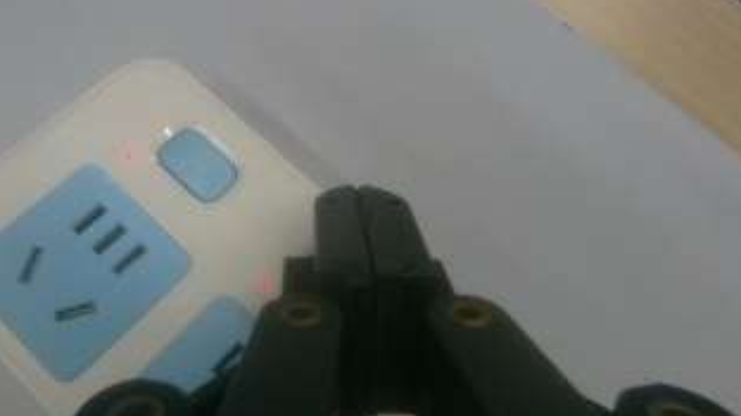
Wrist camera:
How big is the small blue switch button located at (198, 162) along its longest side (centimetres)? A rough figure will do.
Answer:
2 cm
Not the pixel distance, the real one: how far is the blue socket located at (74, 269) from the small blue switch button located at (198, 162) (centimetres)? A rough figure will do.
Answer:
3 cm
